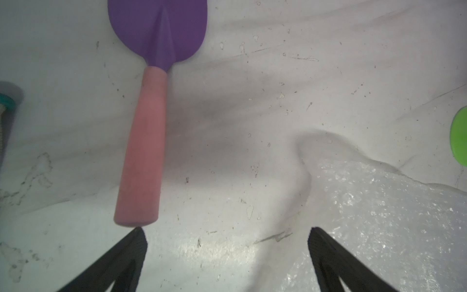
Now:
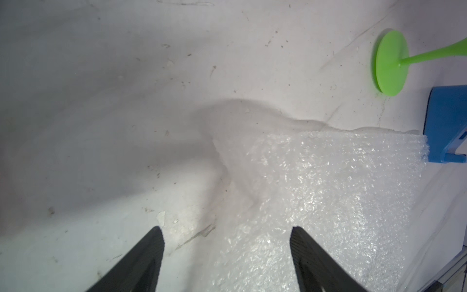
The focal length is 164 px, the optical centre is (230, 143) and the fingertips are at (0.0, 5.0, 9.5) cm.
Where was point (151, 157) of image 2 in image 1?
[255, 160]
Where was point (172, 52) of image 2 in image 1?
[284, 88]
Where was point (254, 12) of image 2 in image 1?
[346, 68]
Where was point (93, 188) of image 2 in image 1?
[214, 172]
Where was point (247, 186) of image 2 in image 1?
[320, 207]
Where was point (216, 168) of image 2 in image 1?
[297, 182]
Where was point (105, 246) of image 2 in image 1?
[208, 219]
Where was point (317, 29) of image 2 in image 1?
[397, 86]
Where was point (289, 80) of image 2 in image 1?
[367, 124]
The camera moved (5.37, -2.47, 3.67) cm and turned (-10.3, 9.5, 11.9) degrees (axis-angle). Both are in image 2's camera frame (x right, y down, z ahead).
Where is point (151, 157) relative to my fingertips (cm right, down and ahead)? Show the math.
In image 1: (255, 160)
Lens distortion: small
With the camera's turn undone = (255, 160) rotated by (10.3, -9.5, -11.9) degrees = (228, 128)
Disparity in x = 228 - 151 = 77 px
Pixels from centre = 228 - 230 = -2 px
Depth = (focal length * move right - pixels from centre * move ahead) / disparity = (164 * 5.37 - (-2) * 3.67) / 77 = (880.68 - (-7.34)) / 77 = 888.02 / 77 = 11.5 cm
Right of the camera = (x - centre x) * depth / focal length = (151 - 230) * 11.5 / 164 = -5.5 cm
Down from the camera = (y - centre y) * depth / focal length = (157 - 143) * 11.5 / 164 = 1.0 cm
Offset = (right, down, depth) - fingertips = (-5.5, 1.0, 11.5) - (0.0, 5.0, 9.5) = (-5.5, -4.0, 2.0) cm
Between the fingers? no
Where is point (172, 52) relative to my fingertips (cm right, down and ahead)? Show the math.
In image 1: (284, 88)
Lens distortion: small
With the camera's turn undone = (284, 88) rotated by (10.3, -9.5, -11.9) degrees = (243, 48)
Disparity in x = 243 - 172 = 71 px
Pixels from centre = 243 - 230 = 13 px
Depth = (focal length * move right - pixels from centre * move ahead) / disparity = (164 * 5.37 - 13 * 3.67) / 71 = (880.68 - 47.71) / 71 = 832.97 / 71 = 11.7 cm
Right of the camera ~ -4.1 cm
Down from the camera ~ -6.1 cm
Offset = (right, down, depth) - fingertips = (-4.1, -6.1, 11.7) - (0.0, 5.0, 9.5) = (-4.1, -11.1, 2.2) cm
Between the fingers? no
